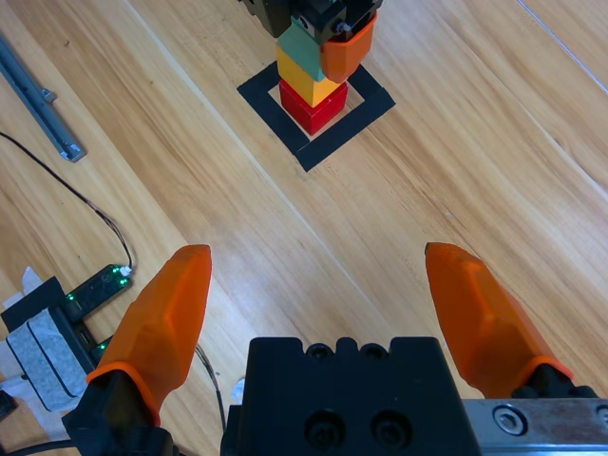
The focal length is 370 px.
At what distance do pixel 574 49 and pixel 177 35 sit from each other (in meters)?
0.366

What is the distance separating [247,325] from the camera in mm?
313

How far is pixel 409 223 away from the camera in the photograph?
1.052 ft

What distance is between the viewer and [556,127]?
0.327 metres

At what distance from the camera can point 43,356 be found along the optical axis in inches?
11.52

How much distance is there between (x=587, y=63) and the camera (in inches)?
13.14

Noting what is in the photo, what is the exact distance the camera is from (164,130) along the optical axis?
0.335 m

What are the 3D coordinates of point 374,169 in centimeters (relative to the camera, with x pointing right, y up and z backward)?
(6.2, 5.8, -32.7)

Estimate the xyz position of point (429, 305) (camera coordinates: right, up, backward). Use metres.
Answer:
(0.106, -0.058, -0.312)

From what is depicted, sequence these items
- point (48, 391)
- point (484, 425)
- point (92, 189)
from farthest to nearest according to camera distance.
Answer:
point (92, 189) > point (48, 391) > point (484, 425)

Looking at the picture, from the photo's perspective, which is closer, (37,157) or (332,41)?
(332,41)

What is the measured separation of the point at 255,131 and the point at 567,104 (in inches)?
11.06

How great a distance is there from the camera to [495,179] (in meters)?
0.323

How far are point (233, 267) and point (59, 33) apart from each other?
0.279m

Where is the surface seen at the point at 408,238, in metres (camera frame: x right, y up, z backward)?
(0.090, -0.003, -0.319)

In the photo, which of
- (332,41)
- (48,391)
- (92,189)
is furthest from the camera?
(92,189)

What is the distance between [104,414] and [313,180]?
271 mm

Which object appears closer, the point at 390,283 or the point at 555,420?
the point at 555,420

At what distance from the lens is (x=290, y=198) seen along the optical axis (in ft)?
1.067

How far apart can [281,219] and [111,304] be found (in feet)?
0.533

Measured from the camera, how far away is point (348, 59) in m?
0.206

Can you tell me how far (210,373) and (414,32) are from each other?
353 millimetres
